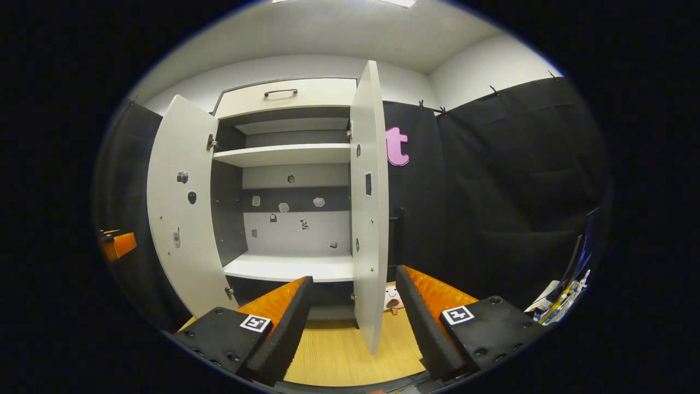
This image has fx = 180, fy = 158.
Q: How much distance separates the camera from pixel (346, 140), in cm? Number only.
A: 82.4
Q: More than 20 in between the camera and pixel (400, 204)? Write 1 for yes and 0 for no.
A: 1
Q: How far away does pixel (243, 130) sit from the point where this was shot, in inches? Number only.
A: 25.2
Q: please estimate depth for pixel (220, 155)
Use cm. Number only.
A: 47.6
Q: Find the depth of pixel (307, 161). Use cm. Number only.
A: 73.3
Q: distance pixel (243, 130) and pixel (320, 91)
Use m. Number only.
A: 0.422
